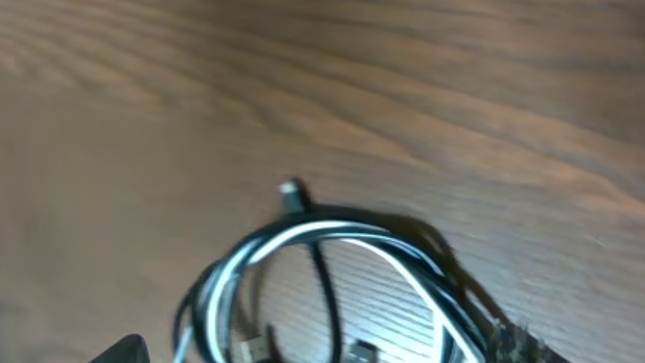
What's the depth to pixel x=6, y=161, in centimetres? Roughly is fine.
41 cm.
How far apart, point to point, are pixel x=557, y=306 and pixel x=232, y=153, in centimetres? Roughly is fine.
Around 18 cm.
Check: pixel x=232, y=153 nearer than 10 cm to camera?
No.
